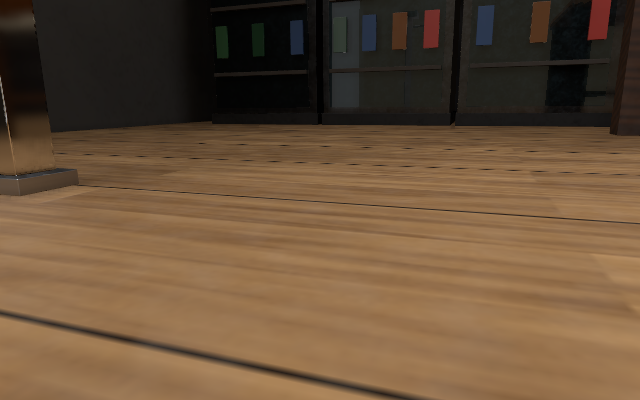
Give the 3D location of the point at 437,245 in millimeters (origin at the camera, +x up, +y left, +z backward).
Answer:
(-48, -125, -463)

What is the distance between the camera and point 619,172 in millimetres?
919

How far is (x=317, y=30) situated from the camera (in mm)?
2983

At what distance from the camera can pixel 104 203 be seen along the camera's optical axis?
677 millimetres

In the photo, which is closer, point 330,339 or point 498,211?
point 330,339

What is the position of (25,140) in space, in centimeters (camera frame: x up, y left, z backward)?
(10.5, 52.1, -76.9)

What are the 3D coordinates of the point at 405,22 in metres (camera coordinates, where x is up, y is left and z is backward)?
(1.112, -0.536, -2.723)

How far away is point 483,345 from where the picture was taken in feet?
0.893

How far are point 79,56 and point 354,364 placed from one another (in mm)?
2962

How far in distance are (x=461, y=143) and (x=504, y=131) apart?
75.8 centimetres

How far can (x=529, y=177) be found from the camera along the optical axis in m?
0.870

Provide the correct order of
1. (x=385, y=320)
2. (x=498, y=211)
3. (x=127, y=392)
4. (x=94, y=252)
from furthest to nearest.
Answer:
(x=498, y=211)
(x=94, y=252)
(x=385, y=320)
(x=127, y=392)

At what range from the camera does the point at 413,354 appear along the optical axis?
0.263m

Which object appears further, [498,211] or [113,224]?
[498,211]

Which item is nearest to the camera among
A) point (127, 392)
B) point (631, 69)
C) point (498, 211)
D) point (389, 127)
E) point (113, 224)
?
point (127, 392)

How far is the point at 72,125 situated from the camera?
2.617 m

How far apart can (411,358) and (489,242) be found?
0.830 feet

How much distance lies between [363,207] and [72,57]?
2.631 m

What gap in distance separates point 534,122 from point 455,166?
1906 mm

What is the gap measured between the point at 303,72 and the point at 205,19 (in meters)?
1.394

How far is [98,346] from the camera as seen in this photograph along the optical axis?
10.84 inches

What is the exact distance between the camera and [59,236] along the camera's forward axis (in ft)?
1.668

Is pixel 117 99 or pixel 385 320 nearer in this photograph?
pixel 385 320
